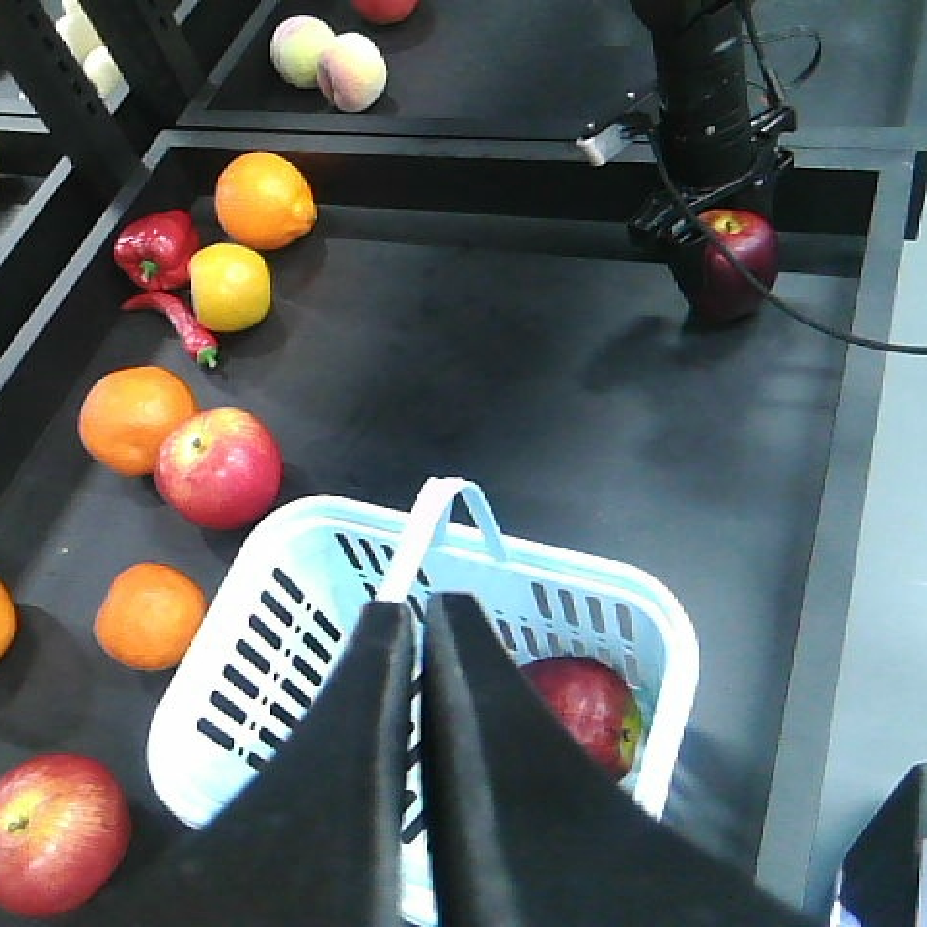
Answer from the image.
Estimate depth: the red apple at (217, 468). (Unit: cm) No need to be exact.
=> 72 centimetres
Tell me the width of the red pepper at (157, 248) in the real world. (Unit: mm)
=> 83 millimetres
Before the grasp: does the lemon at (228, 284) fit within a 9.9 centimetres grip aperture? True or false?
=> true
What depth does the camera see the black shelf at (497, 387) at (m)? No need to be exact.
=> 0.79 metres
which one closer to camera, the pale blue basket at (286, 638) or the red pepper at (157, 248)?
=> the pale blue basket
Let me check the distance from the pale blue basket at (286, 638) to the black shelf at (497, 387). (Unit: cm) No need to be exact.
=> 29 centimetres
